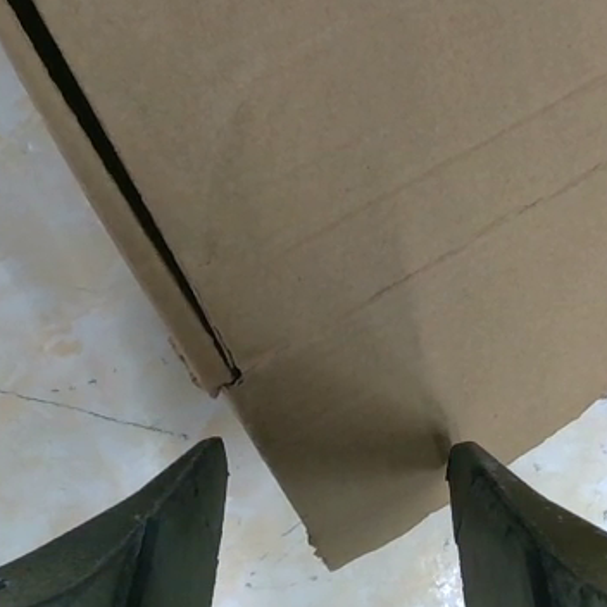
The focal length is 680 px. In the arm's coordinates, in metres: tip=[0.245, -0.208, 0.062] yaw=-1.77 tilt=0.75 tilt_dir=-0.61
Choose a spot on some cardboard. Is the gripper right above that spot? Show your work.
Cardboard: pixel (454, 192)
Going straight down, the gripper lands at: (345, 460)
Offset right in the image ≈ 0.020 m
Offset up in the image ≈ 0.057 m
Image right, in the arm's axes = (cos(yaw), sin(yaw)) = (cos(-1.77), sin(-1.77)) = (-0.198, -0.980)
Image up, in the arm's axes = (-sin(yaw), cos(yaw)) = (0.980, -0.198)
Move = offset right * image right + offset up * image up = 0.020 * (-0.198, -0.980) + 0.057 * (0.980, -0.198) = (0.052, -0.031) m
Goal = tip + move = (0.245, -0.208) + (0.052, -0.031) = (0.297, -0.239) m
Distance to move = sqrt(0.052^2 + (-0.031)^2) = 0.061 m
Lined up (within 0.02 m)? 0.061 >= 0.02, so no
